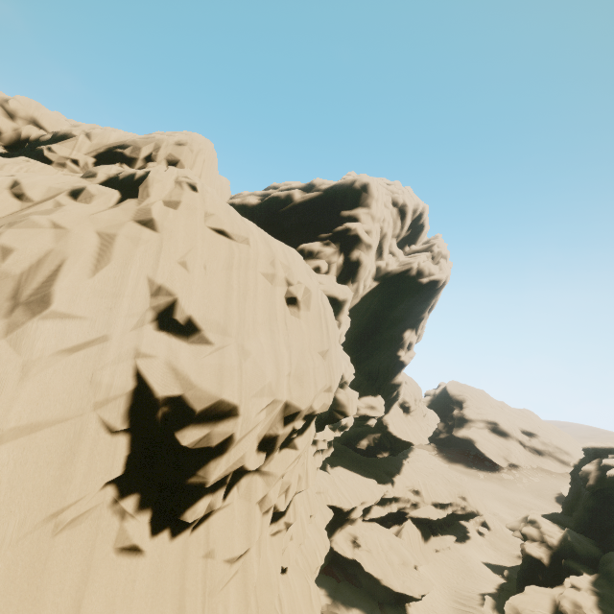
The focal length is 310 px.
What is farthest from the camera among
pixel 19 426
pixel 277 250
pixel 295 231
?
pixel 295 231

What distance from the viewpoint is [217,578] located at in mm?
9133

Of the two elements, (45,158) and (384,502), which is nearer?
(45,158)

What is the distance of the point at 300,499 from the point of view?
15.1m

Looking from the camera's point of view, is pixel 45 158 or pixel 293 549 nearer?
pixel 293 549

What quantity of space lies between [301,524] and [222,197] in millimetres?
28180

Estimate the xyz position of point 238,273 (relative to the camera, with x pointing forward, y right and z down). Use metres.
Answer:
(12.30, -2.75, -1.33)

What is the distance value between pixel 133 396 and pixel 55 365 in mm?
2180

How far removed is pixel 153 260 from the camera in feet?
31.2

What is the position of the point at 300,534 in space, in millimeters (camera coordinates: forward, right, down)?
(17188, -349, 12756)

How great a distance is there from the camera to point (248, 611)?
962 centimetres

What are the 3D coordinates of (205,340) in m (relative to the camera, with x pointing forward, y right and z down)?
(10.23, -3.37, 1.10)

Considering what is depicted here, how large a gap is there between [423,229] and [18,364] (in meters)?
43.7

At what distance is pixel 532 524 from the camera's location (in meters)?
35.8

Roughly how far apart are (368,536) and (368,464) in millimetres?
14201

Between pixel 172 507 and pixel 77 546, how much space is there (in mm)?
2225

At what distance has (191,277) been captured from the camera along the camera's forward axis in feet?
34.1

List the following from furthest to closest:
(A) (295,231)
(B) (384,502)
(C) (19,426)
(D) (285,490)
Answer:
(B) (384,502) → (A) (295,231) → (D) (285,490) → (C) (19,426)

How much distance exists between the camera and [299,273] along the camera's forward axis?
1612 cm

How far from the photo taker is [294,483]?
1280cm

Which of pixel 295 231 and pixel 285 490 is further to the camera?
pixel 295 231

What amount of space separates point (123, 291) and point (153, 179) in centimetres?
709

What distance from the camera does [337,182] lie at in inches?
1264
